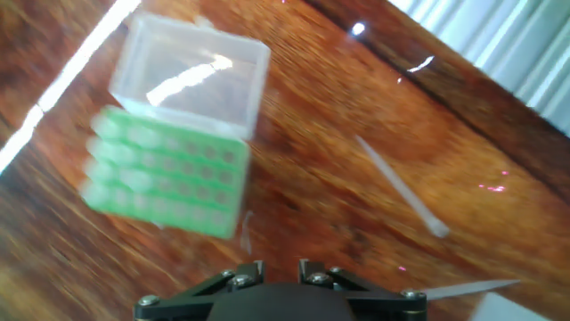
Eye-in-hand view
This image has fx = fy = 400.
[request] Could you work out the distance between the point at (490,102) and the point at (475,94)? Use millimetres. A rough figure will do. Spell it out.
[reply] twenty-one millimetres
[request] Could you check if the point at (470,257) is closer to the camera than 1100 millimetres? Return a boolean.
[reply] true
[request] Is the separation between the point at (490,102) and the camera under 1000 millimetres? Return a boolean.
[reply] true
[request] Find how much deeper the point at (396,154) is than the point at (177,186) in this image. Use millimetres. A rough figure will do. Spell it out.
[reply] one hundred forty-one millimetres
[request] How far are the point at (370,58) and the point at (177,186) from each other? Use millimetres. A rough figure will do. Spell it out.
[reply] two hundred eighty-four millimetres
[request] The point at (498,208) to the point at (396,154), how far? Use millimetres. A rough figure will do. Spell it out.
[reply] one hundred thirty-seven millimetres
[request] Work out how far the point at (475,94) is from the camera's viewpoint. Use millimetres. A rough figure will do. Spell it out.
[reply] four hundred ninety-one millimetres
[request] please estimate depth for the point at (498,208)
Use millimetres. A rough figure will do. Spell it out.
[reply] four hundred eighty-five millimetres
